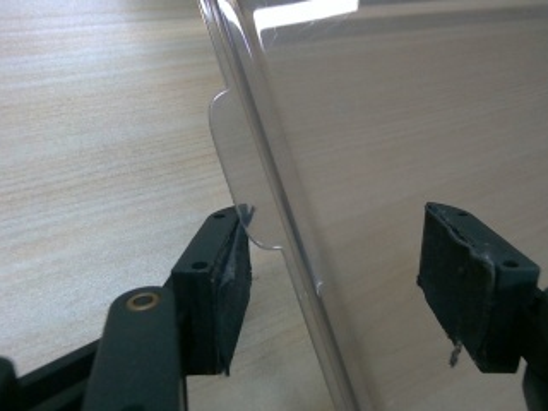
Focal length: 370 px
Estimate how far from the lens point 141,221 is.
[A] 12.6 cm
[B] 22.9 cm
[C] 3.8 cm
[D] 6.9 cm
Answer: A
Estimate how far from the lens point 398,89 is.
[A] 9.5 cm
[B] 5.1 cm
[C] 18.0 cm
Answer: C
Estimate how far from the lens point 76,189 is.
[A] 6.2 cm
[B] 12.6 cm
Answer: B
